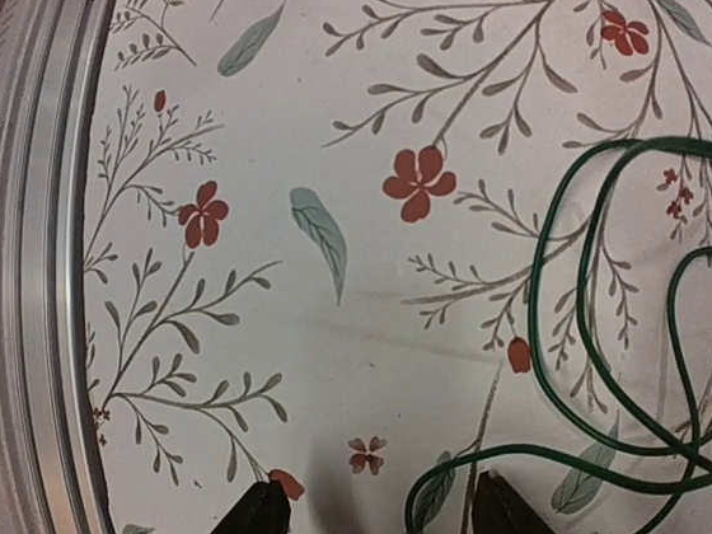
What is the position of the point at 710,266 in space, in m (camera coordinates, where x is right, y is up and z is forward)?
(0.086, 0.001, 0.081)

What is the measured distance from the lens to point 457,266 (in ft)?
0.33

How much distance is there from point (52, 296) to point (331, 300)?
11.8 cm

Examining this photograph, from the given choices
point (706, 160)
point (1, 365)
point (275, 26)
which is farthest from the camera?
point (1, 365)

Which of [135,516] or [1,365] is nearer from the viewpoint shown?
[135,516]

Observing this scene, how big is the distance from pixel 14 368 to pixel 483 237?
0.635 ft

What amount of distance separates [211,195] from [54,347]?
0.305 ft

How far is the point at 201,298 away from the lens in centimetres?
11.9

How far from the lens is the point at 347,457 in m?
0.10

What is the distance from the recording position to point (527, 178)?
97 mm

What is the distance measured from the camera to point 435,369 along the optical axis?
9.9 centimetres

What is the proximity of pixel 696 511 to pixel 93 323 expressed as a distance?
0.19 m

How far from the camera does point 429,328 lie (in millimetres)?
100

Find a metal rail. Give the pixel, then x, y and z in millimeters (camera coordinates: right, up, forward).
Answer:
(38, 294), at (-129, -10, 143)

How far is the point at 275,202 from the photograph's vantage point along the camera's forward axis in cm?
11.5

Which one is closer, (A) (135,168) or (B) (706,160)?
(B) (706,160)

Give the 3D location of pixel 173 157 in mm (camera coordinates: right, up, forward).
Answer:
(-58, 35, 127)

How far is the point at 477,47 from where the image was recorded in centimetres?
10.3
